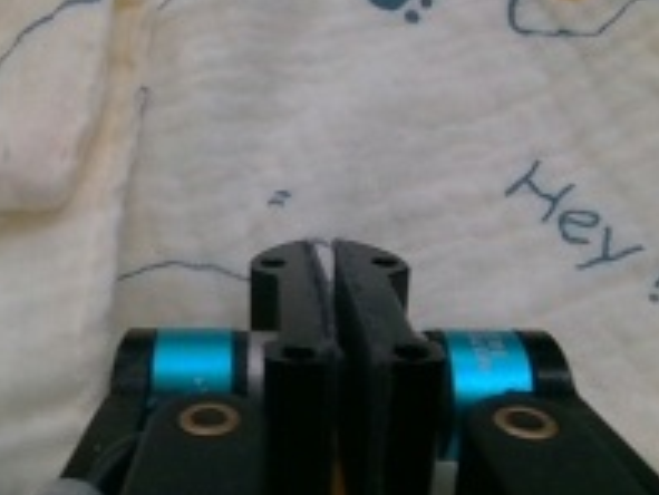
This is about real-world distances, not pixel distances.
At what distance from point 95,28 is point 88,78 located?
0.012m

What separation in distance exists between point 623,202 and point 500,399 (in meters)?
0.074

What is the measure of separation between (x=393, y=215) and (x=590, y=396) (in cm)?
4.3

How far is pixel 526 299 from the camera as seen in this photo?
0.406 ft

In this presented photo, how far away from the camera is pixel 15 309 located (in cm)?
10.4

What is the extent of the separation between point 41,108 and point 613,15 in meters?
0.119

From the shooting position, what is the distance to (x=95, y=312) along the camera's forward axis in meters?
0.103

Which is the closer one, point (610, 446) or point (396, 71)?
point (610, 446)

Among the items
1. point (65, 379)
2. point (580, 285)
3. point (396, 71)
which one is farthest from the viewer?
point (396, 71)

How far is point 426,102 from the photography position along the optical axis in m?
0.145

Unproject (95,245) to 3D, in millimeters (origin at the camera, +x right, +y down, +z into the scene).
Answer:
(-36, 0, 109)

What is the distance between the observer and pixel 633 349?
4.77 inches

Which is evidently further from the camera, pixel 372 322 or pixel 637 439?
pixel 637 439

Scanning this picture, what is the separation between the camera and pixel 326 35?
0.152 m

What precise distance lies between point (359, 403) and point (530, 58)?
3.92 inches

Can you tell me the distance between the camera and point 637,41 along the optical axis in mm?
158

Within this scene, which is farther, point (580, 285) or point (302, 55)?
point (302, 55)

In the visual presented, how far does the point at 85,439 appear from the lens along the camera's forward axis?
7.2cm

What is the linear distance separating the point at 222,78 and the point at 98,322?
5.9 centimetres

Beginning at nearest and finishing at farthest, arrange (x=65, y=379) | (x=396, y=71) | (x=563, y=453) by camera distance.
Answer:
(x=563, y=453), (x=65, y=379), (x=396, y=71)

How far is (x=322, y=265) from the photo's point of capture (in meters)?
0.101

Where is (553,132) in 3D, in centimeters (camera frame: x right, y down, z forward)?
(4.2, -2.2, 14.3)

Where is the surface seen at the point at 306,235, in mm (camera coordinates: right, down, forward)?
(-4, -2, 124)
